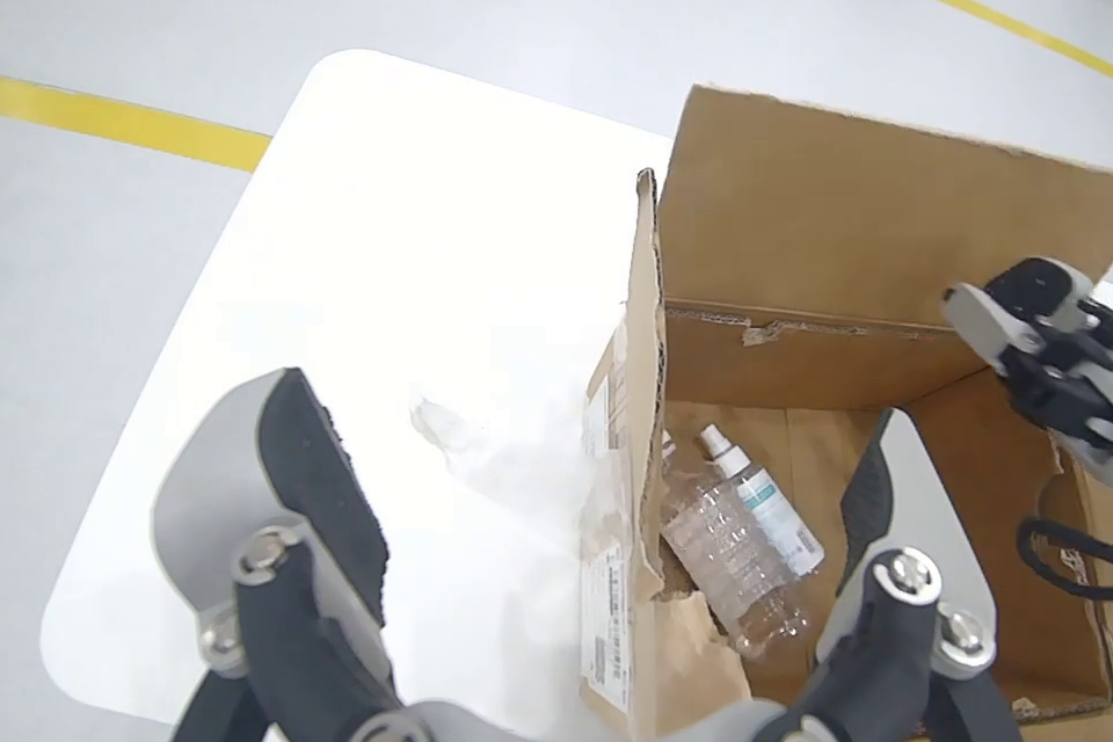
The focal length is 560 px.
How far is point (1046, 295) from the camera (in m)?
0.294
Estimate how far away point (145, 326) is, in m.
0.989
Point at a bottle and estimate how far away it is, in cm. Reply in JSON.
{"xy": [762, 494], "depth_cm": 43.4}
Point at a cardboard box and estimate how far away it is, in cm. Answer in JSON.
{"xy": [792, 264], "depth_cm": 32.4}
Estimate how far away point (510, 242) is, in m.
0.503
